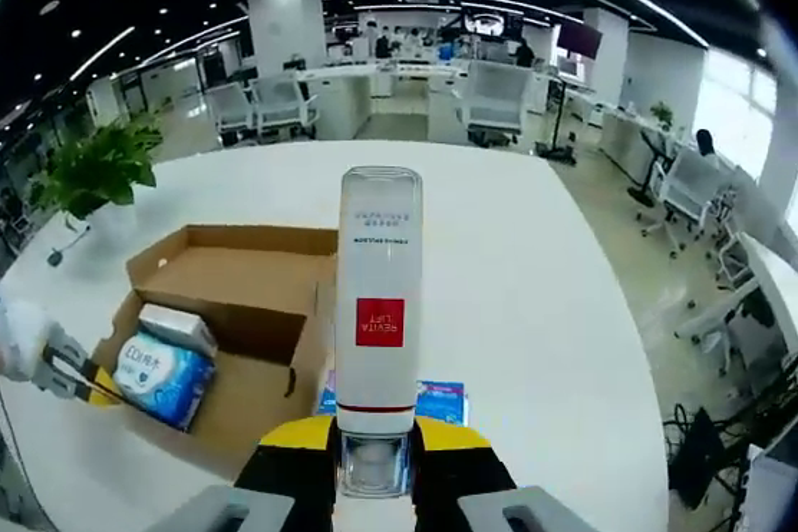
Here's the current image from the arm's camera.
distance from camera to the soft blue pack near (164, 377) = 28 centimetres
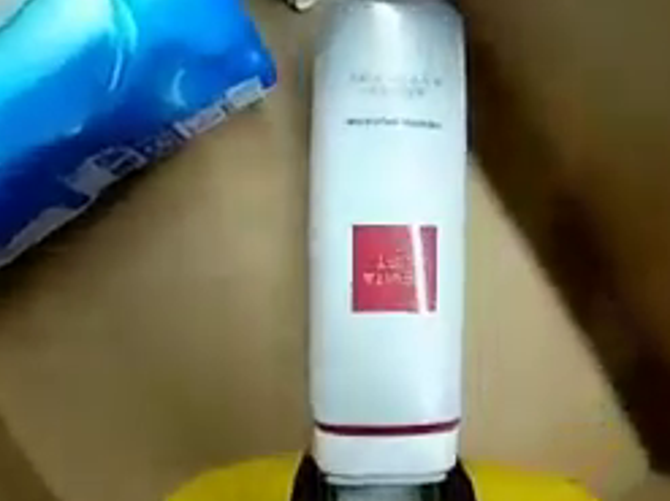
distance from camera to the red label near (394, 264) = 10 centimetres
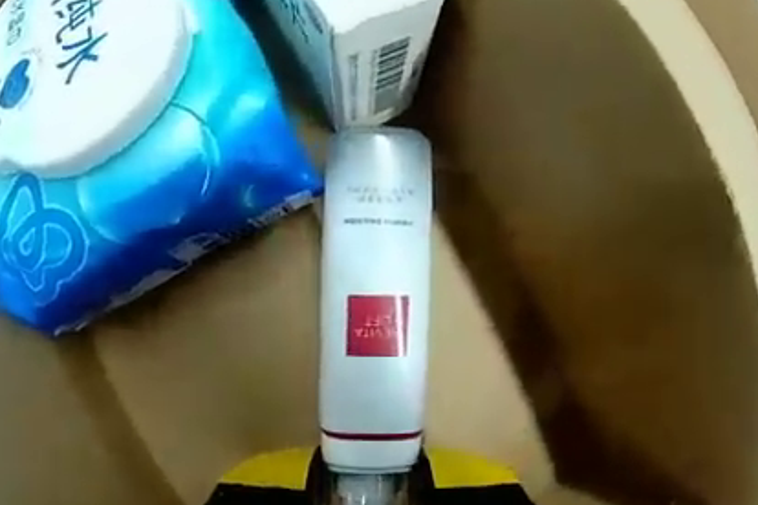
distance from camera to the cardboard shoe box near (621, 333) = 8 centimetres
